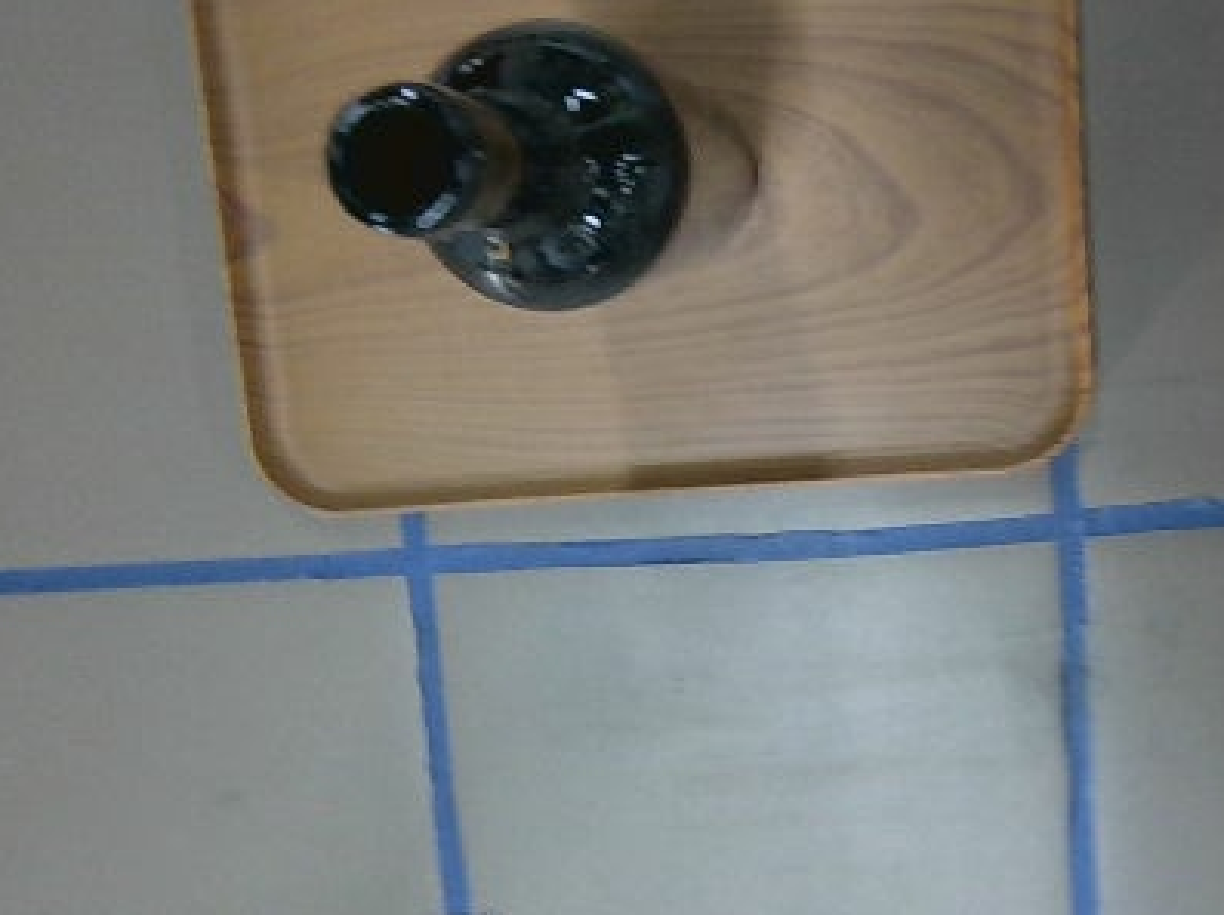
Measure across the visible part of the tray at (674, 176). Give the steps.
True size ≈ 31.0 cm
Edge pixels: (222, 227), (1077, 131)
Apparent size = √((1077 - 222)² + (227 - 131)²) = 860 px
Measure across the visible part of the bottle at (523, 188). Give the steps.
True size ≈ 7.6 cm
Edge pixels: (457, 52), (581, 307)
Apparent size = √((581 - 457)² + (307 - 52)²) = 284 px
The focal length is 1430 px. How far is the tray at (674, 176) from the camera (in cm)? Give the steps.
Depth = focal length · true size / apparent size = 1430 · 31.0 / 860 = 51.5 cm
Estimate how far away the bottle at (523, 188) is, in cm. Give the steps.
Depth = focal length · true size / apparent size = 1430 · 7.6 / 284 = 38.3 cm
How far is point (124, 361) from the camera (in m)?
0.531
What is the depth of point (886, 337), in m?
0.512
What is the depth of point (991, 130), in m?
0.501
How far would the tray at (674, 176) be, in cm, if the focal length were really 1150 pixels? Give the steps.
Depth = focal length · true size / apparent size = 1150 · 31.0 / 860 = 41.5 cm
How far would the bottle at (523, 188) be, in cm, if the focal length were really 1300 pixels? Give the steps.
Depth = focal length · true size / apparent size = 1300 · 7.6 / 284 = 34.8 cm
